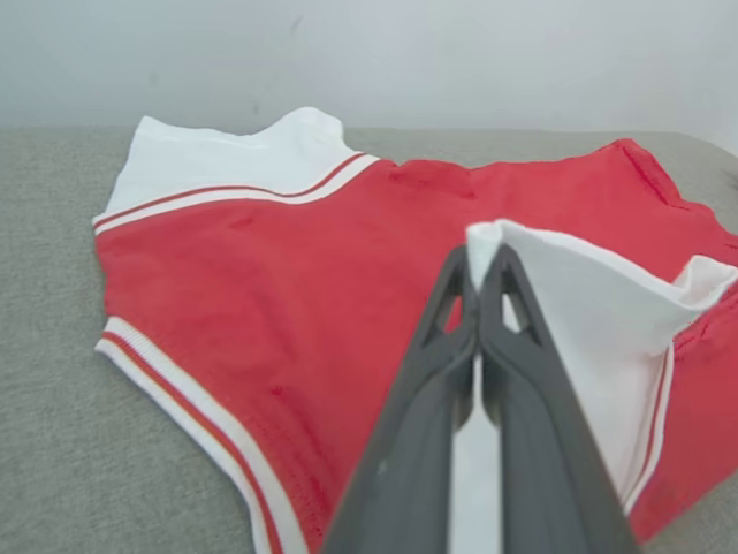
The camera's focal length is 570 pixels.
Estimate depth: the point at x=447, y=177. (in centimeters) 34.3 centimeters
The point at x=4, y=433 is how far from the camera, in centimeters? 19.2 centimeters
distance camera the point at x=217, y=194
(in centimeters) 28.5 centimeters
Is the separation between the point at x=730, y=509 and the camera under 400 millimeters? Yep
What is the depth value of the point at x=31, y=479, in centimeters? 18.4 centimeters
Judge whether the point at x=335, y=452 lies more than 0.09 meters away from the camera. Yep
